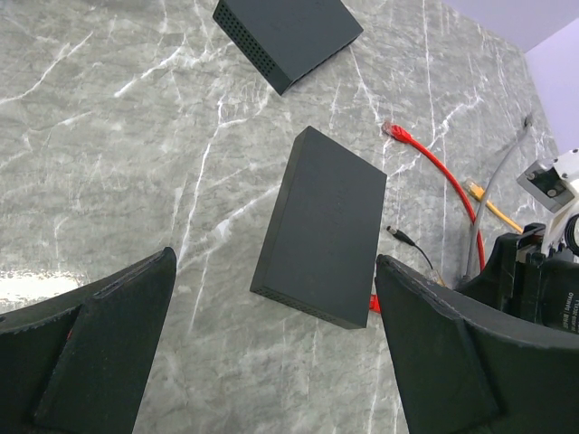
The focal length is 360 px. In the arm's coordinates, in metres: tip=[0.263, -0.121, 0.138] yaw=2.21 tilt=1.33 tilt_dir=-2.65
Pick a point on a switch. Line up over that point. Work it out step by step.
Switch: pixel (322, 240)
Where the gripper would land: (188, 304)
Gap right in the image ≈ 0.097 m
Gap up in the image ≈ 0.059 m
Image right, in the arm's axes = (cos(yaw), sin(yaw)) = (cos(2.21), sin(2.21)) = (-0.597, 0.803)
Image up, in the arm's axes = (-sin(yaw), cos(yaw)) = (-0.803, -0.597)
Move = gap right × image right + gap up × image up = 0.097 × (-0.597, 0.803) + 0.059 × (-0.803, -0.597) = (-0.105, 0.043) m
Goal = tip + move = (0.263, -0.121) + (-0.105, 0.043) = (0.158, -0.078) m
Length of the move = √((-0.105)² + 0.043²) = 0.113 m
Lined up before moving (within 0.02 m)? 0.113 ≥ 0.02, so no
